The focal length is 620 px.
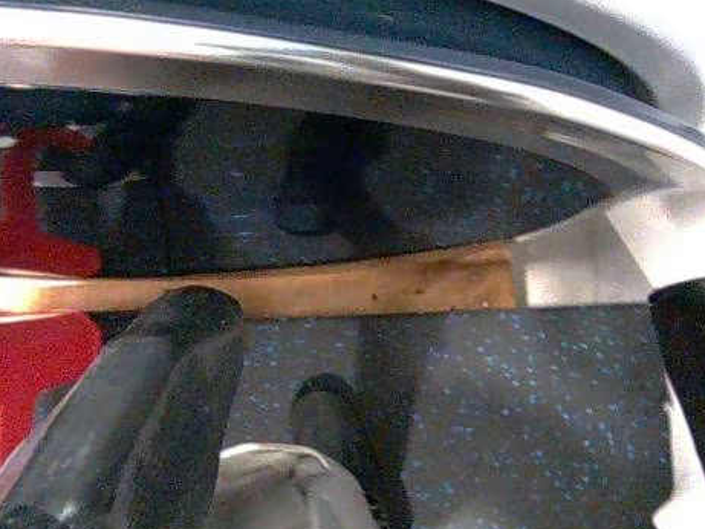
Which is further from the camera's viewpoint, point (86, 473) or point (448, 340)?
point (448, 340)

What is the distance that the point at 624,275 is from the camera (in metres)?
0.706

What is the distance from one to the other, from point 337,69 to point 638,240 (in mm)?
634

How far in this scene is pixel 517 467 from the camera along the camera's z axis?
0.596 m

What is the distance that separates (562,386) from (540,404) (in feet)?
0.091

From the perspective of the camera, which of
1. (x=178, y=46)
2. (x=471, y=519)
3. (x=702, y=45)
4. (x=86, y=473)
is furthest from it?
(x=471, y=519)

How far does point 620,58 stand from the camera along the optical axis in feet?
0.546

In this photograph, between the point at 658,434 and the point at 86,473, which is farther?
the point at 658,434

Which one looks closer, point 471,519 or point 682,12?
point 682,12

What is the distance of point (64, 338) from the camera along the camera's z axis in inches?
23.28

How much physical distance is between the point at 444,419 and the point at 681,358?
1.744 feet

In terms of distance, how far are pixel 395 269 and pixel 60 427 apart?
0.624 metres

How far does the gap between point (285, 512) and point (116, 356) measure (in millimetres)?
155

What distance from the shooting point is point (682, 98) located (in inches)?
8.16

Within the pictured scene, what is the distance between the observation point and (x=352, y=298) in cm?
67.5

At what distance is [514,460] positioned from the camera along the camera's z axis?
59.6 centimetres

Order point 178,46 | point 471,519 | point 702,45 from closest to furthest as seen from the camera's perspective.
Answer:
point 178,46 < point 702,45 < point 471,519

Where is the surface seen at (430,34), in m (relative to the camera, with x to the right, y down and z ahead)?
(0.016, -0.048, 0.128)

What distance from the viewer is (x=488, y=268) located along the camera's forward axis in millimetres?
679

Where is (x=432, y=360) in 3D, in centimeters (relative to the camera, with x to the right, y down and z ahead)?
(7.9, 9.5, 61.0)

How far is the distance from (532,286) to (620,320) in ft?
0.539

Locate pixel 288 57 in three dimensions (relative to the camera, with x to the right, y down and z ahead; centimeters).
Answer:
(-1.2, -3.7, 11.3)

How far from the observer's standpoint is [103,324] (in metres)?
0.657
